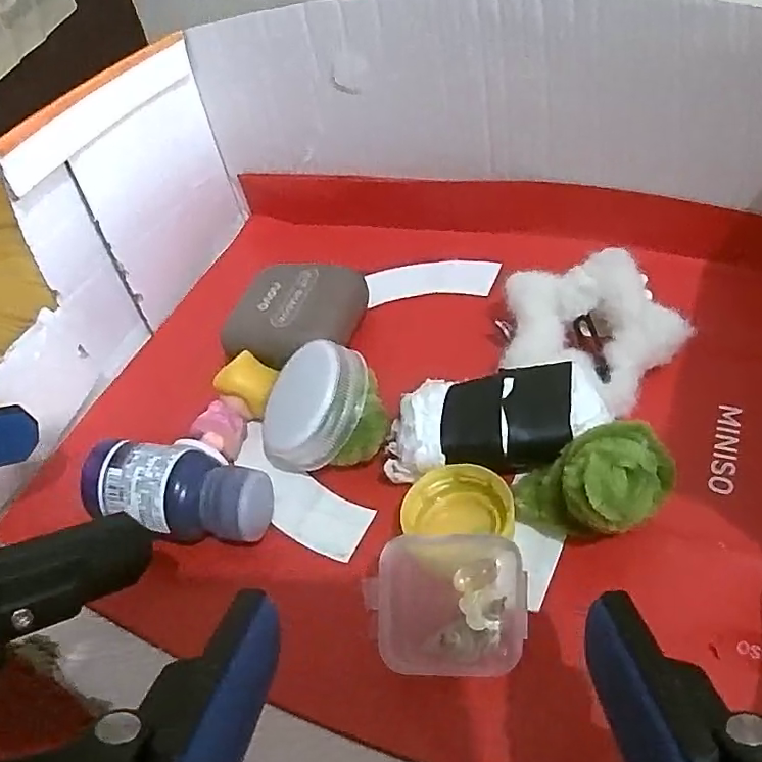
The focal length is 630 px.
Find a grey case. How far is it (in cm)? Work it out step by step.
Location: (291, 313)
Edge pixels: (220, 338), (366, 284)
Apparent size = √((366 − 220)² + (338 − 284)²) = 156 px
True size ≈ 5.7 cm
Depth = focal length × true size ÷ apparent size = 630 × 5.7 ÷ 156 = 23.0 cm
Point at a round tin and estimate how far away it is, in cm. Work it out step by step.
Location: (317, 405)
Edge pixels: (288, 470), (340, 344)
Apparent size = √((340 − 288)² + (470 − 344)²) = 136 px
True size ≈ 4.1 cm
Depth = focal length × true size ÷ apparent size = 630 × 4.1 ÷ 136 = 19.0 cm
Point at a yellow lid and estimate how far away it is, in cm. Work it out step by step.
Location: (460, 502)
Edge pixels: (403, 499), (513, 502)
Apparent size = √((513 − 403)² + (502 − 499)²) = 110 px
True size ≈ 3.0 cm
Depth = focal length × true size ÷ apparent size = 630 × 3.0 ÷ 110 = 17.2 cm
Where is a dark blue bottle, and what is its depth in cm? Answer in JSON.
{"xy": [174, 491], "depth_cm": 16.6}
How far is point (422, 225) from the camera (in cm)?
26.2
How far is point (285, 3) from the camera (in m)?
1.09
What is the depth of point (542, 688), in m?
0.14
